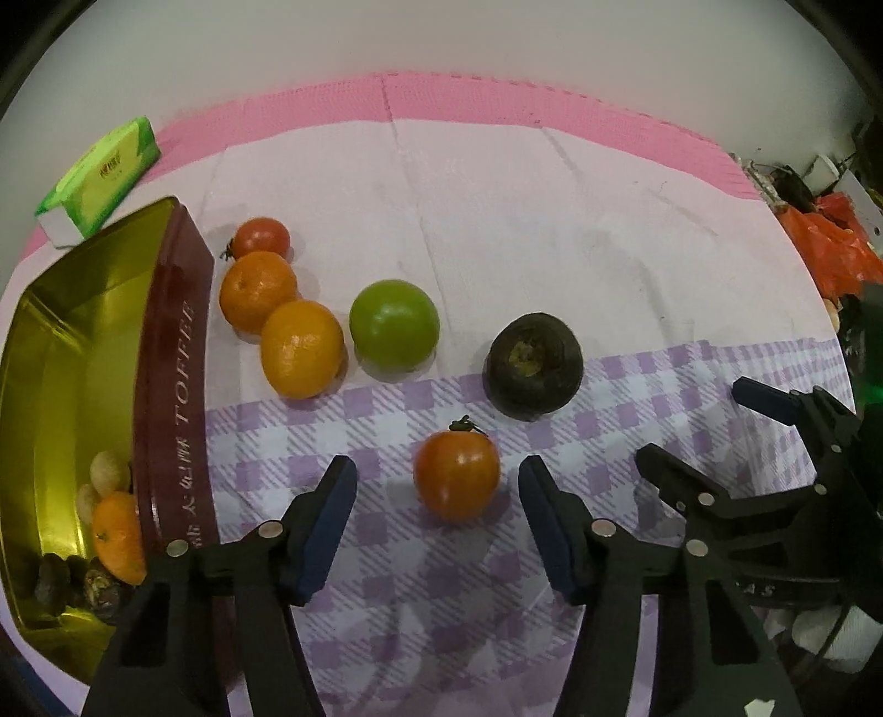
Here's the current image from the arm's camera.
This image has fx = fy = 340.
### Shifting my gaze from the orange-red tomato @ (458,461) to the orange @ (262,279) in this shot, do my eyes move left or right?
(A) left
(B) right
A

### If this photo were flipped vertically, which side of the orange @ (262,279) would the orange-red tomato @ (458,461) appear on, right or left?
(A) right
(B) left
A

